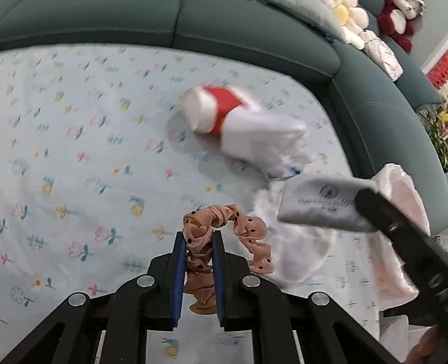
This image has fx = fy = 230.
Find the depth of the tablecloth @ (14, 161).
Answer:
Approximately 16.9 cm
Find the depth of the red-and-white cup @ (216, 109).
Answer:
Approximately 23.6 cm
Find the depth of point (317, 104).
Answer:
Approximately 40.1 cm
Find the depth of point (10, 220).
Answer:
Approximately 14.5 cm
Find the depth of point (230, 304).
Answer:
Approximately 6.9 cm
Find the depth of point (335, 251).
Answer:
Approximately 25.7 cm
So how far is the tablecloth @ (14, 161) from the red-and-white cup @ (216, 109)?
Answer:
Approximately 23.8 cm
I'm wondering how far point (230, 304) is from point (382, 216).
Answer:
Approximately 10.7 cm
